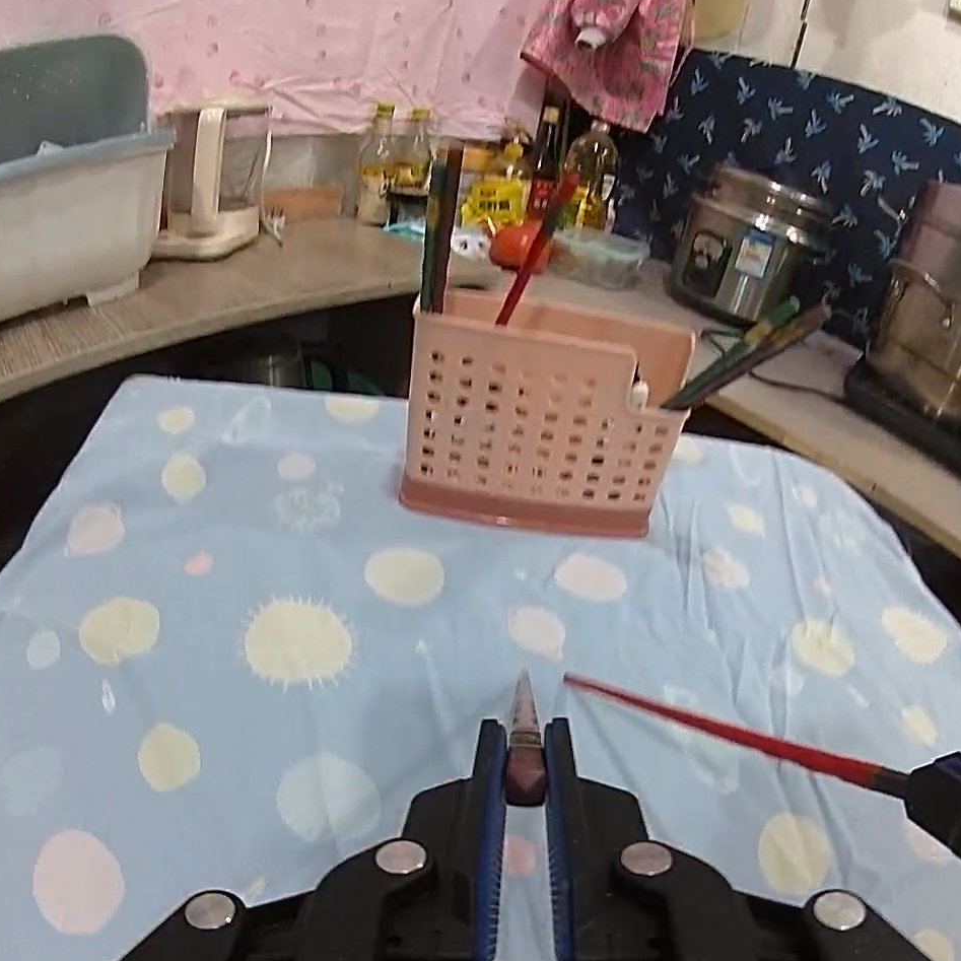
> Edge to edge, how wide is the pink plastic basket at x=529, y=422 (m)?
0.182
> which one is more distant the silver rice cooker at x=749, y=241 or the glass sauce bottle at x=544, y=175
glass sauce bottle
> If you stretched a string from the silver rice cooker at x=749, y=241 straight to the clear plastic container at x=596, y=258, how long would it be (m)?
0.246
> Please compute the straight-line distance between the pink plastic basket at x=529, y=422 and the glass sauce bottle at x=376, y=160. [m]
0.871
